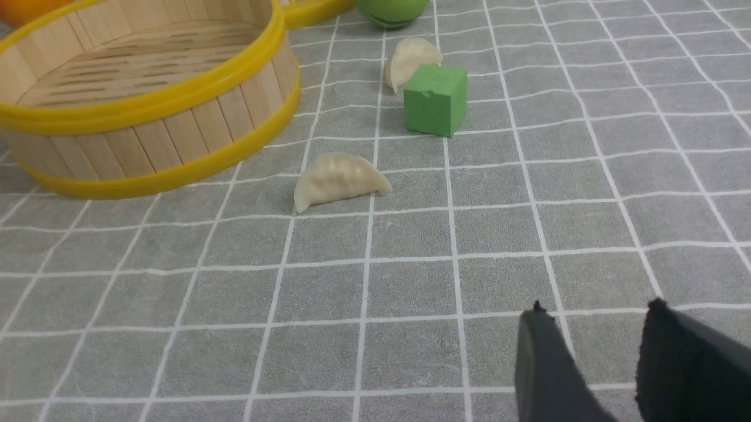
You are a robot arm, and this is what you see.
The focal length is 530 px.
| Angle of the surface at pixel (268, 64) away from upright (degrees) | 2 |
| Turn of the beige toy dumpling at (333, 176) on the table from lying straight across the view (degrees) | 9 |
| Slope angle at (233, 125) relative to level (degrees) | 88 |
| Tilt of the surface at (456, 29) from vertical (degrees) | 90 |
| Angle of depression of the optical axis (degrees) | 42 |
